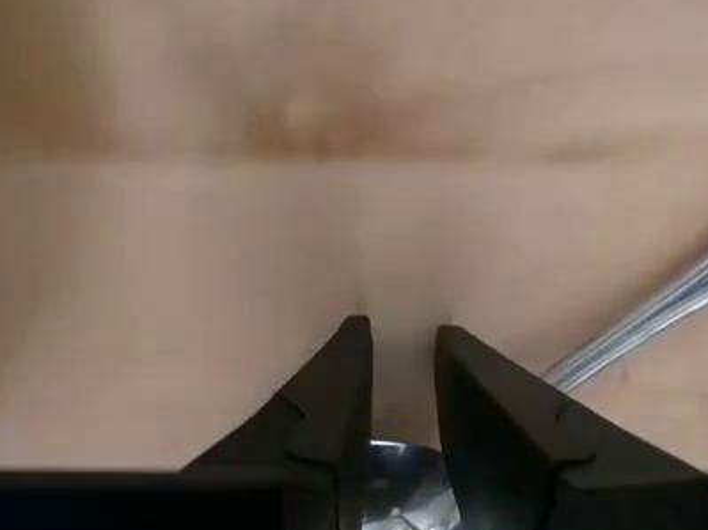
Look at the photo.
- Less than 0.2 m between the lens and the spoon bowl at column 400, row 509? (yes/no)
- yes
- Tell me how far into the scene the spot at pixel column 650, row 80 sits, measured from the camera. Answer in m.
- 0.102 m
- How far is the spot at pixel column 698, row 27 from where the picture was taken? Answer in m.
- 0.100 m
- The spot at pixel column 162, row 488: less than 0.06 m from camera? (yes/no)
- yes
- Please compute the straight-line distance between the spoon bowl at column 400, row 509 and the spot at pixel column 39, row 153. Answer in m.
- 0.096 m
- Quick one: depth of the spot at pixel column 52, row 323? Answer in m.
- 0.108 m
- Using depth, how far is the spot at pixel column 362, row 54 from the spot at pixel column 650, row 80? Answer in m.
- 0.052 m
